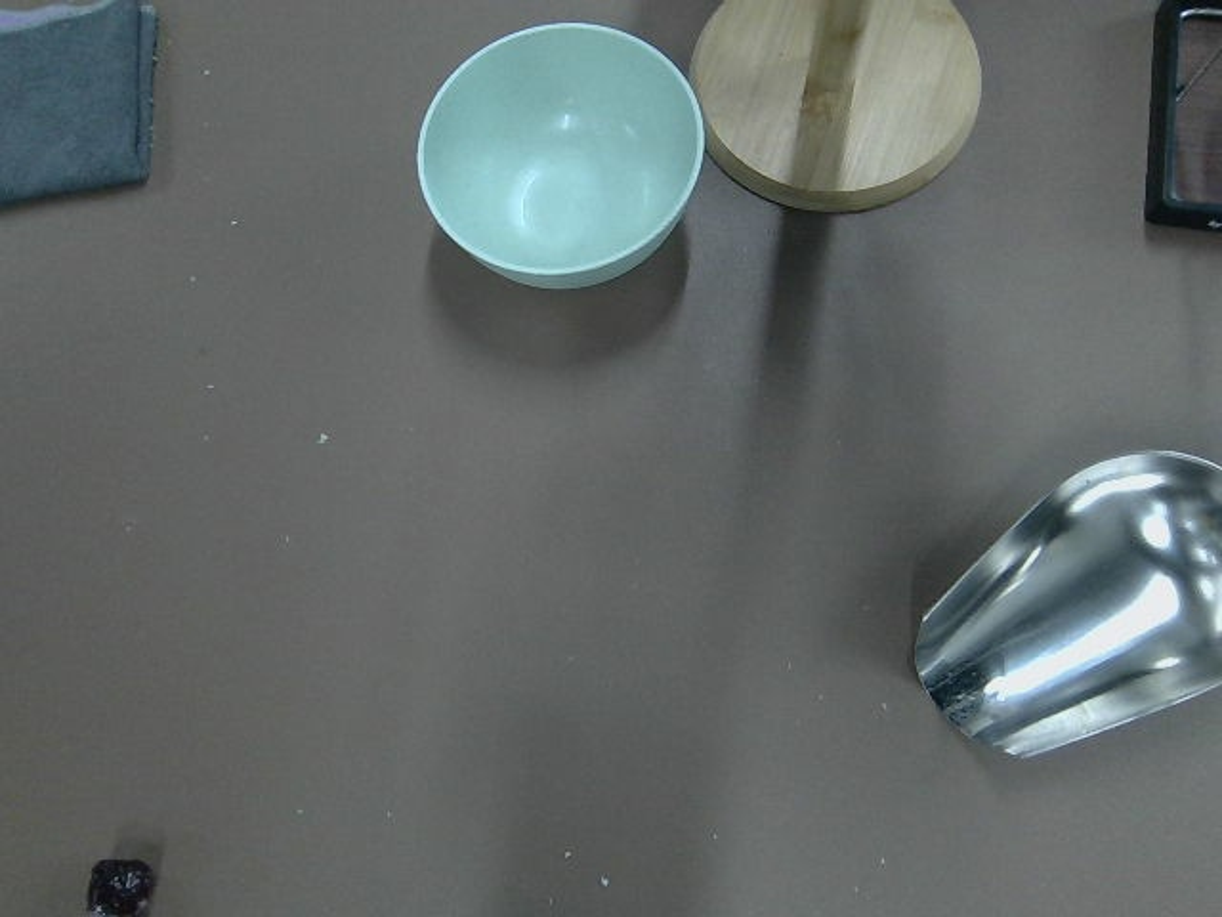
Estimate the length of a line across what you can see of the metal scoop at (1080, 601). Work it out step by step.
Real size ≈ 9.3 cm
Endpoints: (1042, 499), (1126, 721)
Size in pixels = sqrt((1126 - 1042)^2 + (721 - 499)^2) = 237 px
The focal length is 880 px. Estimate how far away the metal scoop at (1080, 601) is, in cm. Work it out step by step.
Depth = focal length * real size / size in pixels = 880 * 9.3 / 237 = 34.5 cm
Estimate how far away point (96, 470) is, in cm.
45.0
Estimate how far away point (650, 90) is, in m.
0.429
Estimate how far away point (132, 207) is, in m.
0.488
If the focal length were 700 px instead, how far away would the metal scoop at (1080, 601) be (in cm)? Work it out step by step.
Depth = focal length * real size / size in pixels = 700 * 9.3 / 237 = 27.5 cm
